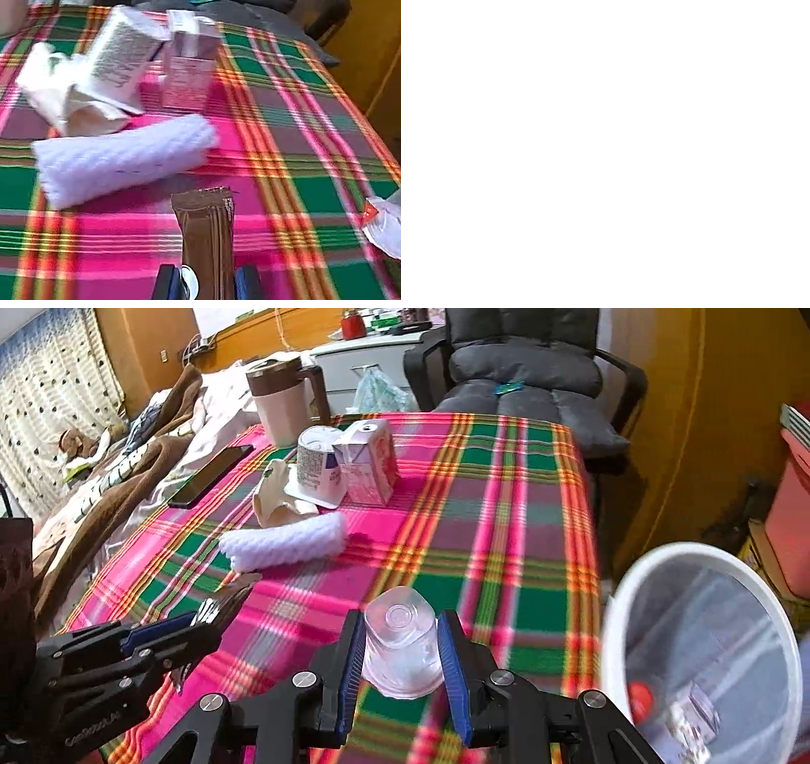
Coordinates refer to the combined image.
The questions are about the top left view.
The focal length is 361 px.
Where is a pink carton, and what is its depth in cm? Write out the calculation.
Position in the image: (187, 64)
Edge pixels: (162, 58), (215, 65)
Span in pixels = sqrt((215 - 162)^2 + (65 - 58)^2) = 53 px
Real span: about 3.9 cm
Depth = focal length * real span / span in pixels = 361 * 3.9 / 53 = 26.6 cm
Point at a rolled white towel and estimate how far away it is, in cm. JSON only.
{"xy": [126, 158], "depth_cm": 18.9}
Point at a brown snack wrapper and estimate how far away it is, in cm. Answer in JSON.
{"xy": [205, 267], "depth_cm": 12.1}
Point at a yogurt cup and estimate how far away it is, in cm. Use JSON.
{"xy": [123, 58], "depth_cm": 23.8}
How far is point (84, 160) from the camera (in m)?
0.18
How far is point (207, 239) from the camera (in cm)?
13.1
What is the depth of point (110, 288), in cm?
16.3
